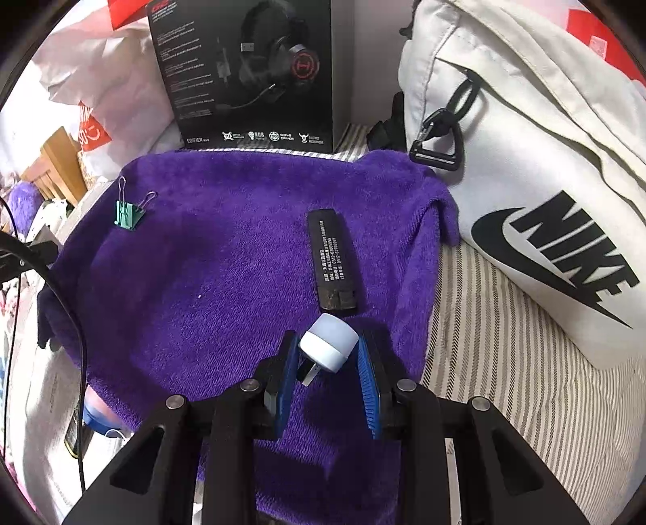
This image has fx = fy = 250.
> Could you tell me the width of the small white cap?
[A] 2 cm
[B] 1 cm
A
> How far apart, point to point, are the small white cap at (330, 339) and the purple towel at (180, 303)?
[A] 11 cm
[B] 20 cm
A
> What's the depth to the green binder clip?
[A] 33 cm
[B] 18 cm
B
